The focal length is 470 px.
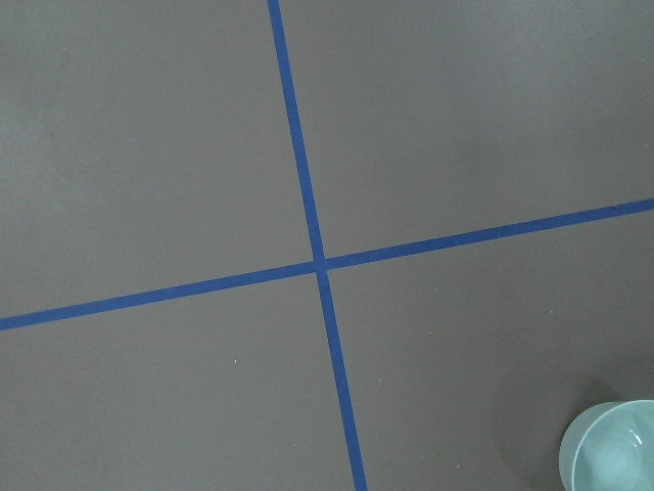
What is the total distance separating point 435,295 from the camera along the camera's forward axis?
0.420m

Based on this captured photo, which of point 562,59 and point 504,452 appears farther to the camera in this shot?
point 562,59

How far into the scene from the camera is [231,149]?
1.410ft

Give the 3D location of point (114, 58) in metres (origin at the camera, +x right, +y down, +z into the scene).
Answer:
(-0.195, -0.174, 0.436)

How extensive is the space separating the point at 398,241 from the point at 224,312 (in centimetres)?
16.6

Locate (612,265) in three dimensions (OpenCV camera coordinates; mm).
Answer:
(254, 16, 422)

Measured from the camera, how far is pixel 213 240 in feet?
1.387

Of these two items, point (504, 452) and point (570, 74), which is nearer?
point (504, 452)

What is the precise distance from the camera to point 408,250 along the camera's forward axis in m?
0.423

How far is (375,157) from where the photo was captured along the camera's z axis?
429mm

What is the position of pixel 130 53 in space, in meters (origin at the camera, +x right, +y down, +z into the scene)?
(-0.181, -0.179, 0.437)

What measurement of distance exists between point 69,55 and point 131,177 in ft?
0.425

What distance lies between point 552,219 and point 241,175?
282 mm

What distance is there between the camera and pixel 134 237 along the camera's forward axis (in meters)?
0.423

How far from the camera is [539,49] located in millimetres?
438

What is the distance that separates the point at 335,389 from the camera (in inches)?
16.26

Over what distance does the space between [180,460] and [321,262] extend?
0.209 metres

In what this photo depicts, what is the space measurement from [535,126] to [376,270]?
7.74 inches

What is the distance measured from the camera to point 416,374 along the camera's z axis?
41.4 centimetres

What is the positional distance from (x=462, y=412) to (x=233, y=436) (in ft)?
0.654
